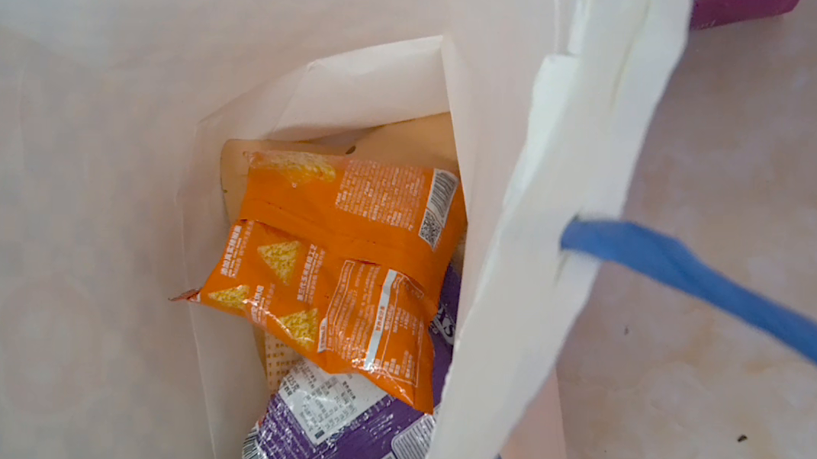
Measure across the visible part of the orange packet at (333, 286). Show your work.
Physical size ~ 10.0 cm
Endpoints: (304, 356), (386, 164)
Size in the image = sqrt((386 - 304)**2 + (356 - 164)**2) = 209 px
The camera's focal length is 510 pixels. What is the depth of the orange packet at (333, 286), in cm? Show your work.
Distance = focal length * physical size / size in the image = 510 * 10.0 / 209 = 24.4 cm
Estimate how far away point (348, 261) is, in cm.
25.7
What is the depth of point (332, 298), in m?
0.252
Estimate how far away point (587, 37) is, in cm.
7.0
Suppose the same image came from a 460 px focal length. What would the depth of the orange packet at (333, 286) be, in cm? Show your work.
Distance = focal length * physical size / size in the image = 460 * 10.0 / 209 = 22.0 cm
